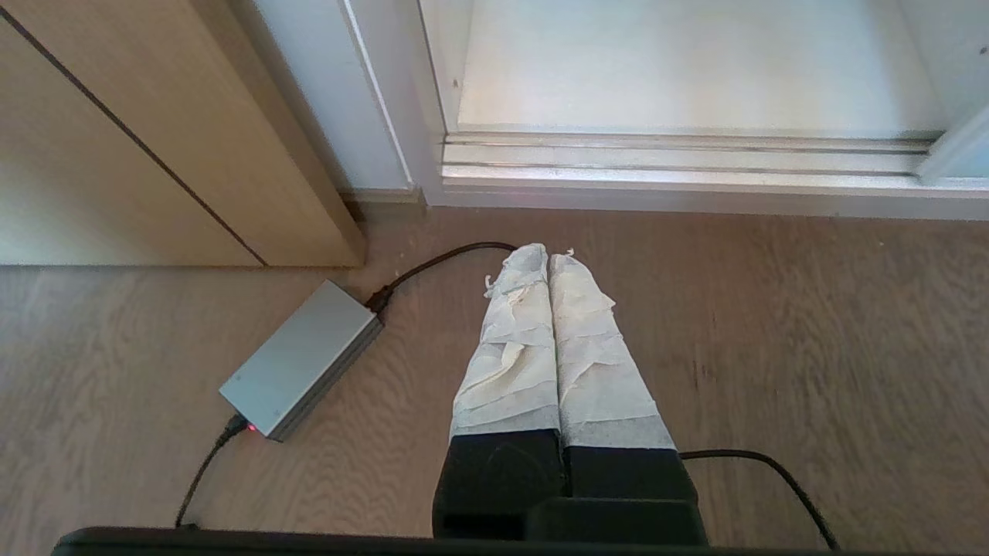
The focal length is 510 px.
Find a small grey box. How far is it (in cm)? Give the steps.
Location: (283, 379)
Edges: (247, 418), (357, 302)
Size in the image = √((357 - 247)² + (418 - 302)²) = 160 px
Real size ≈ 20.7 cm
Distance = focal length × real size / size in the image = 510 × 20.7 / 160 = 66.0 cm
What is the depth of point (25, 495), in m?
0.688
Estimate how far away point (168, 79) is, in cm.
44.1
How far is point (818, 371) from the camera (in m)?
0.712
